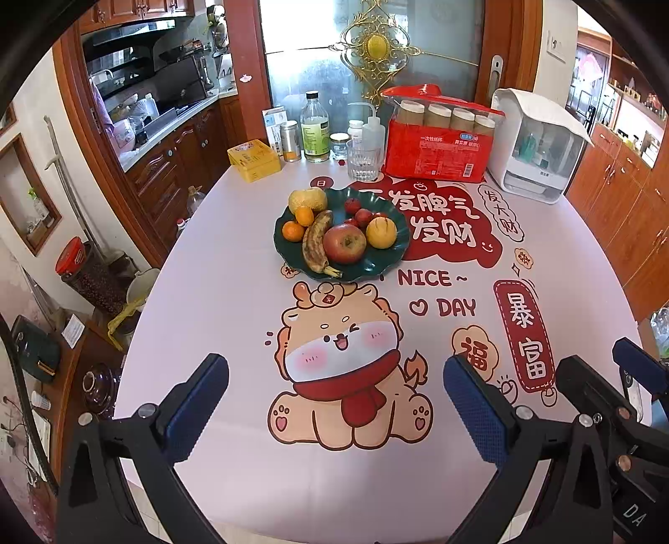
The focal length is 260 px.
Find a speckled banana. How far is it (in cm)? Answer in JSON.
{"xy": [317, 246], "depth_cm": 40.7}
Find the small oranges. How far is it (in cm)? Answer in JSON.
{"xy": [293, 231], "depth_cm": 43.4}
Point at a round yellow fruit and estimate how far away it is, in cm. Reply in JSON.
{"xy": [381, 232], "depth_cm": 40.6}
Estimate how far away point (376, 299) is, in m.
0.39
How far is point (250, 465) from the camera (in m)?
0.25
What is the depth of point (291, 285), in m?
0.41
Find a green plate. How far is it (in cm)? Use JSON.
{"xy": [289, 255], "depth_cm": 41.6}
